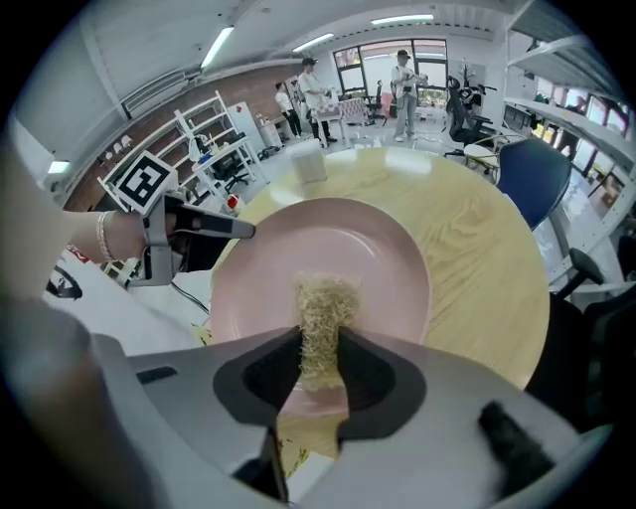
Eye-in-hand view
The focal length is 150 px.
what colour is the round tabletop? It's a light yellowish wood colour.
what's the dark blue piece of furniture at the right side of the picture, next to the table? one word Chair
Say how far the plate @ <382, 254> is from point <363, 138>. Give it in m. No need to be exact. 3.5 metres
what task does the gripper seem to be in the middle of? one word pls Scrubbing
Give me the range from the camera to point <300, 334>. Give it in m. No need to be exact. 0.1 metres
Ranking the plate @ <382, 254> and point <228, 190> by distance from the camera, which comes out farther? Point <228, 190>
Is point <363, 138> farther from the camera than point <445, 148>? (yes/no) Yes
